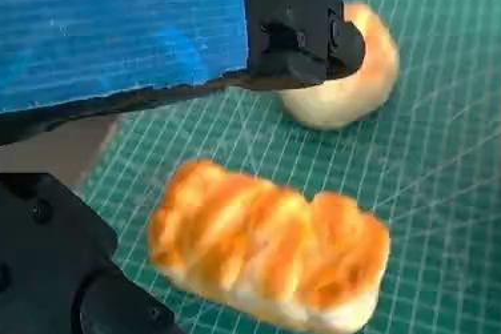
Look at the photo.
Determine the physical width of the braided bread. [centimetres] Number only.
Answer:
5.9
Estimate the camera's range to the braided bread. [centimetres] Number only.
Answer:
21.7
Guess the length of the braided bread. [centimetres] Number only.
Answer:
10.5
